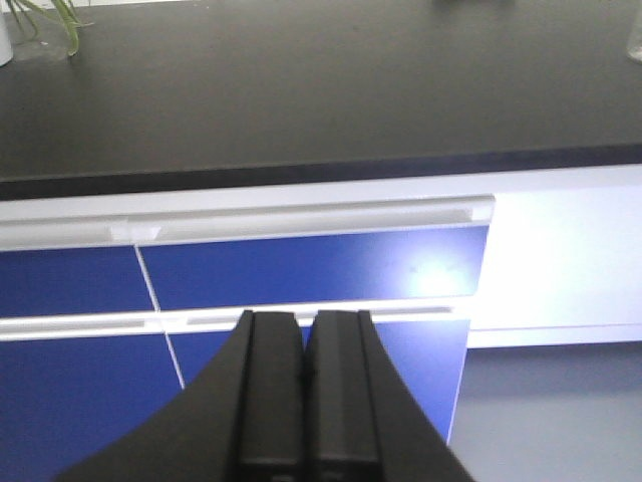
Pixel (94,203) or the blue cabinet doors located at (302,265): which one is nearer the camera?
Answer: pixel (94,203)
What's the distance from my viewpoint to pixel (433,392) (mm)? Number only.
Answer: 716
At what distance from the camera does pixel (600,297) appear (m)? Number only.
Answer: 1.294
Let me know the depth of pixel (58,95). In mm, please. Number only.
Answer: 597
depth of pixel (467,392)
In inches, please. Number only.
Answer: 45.2
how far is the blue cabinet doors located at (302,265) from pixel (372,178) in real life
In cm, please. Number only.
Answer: 14.6
